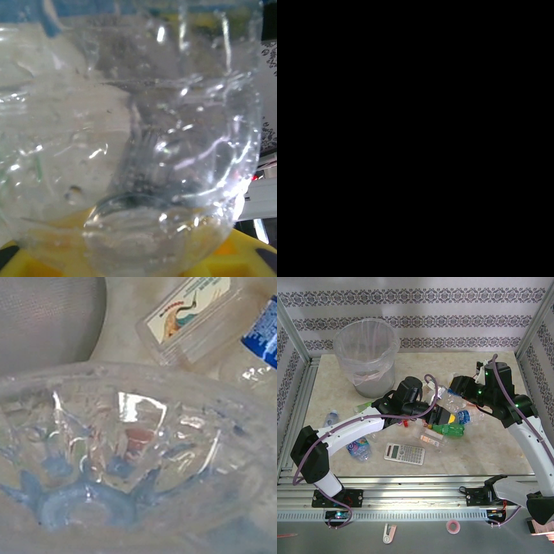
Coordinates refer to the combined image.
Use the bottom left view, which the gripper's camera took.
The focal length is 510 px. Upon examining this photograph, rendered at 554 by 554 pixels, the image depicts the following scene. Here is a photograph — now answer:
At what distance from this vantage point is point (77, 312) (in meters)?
0.506

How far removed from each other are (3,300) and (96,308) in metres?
0.126

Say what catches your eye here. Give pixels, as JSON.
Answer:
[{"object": "blue-tinted bottle", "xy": [100, 522]}]

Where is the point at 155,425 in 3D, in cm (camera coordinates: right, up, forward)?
(0.4, -0.2, 11.3)

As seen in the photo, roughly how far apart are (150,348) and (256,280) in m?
0.098

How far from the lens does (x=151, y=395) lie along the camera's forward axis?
0.113 m

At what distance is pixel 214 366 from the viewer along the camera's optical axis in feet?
1.479

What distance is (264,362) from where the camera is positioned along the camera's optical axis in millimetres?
369

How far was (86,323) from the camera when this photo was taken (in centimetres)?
52.0

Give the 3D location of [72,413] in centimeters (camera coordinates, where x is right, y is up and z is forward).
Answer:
(-1.5, 0.0, 11.4)

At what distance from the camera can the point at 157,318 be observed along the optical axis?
426 millimetres

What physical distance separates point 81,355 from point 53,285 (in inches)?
3.40

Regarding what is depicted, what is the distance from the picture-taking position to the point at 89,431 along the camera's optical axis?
0.371ft

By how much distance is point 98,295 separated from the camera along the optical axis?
1.751 feet
